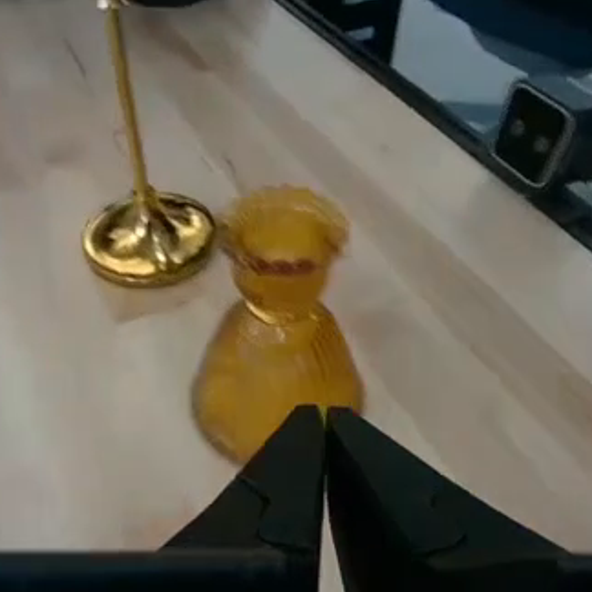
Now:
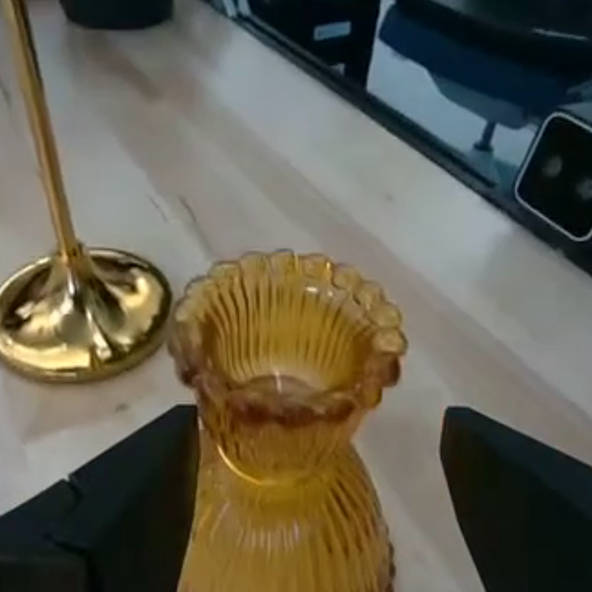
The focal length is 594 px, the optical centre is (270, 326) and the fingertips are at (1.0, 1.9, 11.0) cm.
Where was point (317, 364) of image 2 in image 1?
[302, 248]
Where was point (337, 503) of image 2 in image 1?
[318, 344]
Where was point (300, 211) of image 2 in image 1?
[316, 162]
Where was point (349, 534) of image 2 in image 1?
[326, 364]
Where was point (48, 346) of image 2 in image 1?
[129, 258]
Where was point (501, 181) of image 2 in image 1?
[484, 139]
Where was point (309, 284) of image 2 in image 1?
[299, 204]
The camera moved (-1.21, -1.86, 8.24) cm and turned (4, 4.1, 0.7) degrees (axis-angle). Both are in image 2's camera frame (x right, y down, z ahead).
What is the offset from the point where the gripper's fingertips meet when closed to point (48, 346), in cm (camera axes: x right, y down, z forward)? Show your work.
Match in image 1: (129, 258)
Lens distortion: small
With the camera's turn undone = (129, 258) rotated by (-4, -4.1, -0.7) degrees = (84, 301)
Shift in y = 301 - 346 = -45 px
Pixels from centre = 301 - 326 = -25 px
Depth = (focal length * move down - pixels from centre * move ahead) / shift = (594 * (-1.86) - (-25) * 8.24) / (-45) = (-1104.84 - (-206)) / (-45) = -898.84 / (-45) = 20.0 cm
Right of the camera = (x - centre x) * depth / focal length = (48 - 270) * 20.0 / 594 = -7.5 cm
Down from the camera = (y - centre y) * depth / focal length = (346 - 326) * 20.0 / 594 = 0.7 cm
From the fingertips = (right, down, depth) - fingertips = (-7.5, 0.7, 20.0) - (1.0, 1.9, 11.0) = (-8.5, -1.2, 9.0) cm
Would closing now pinch that exact spot? no
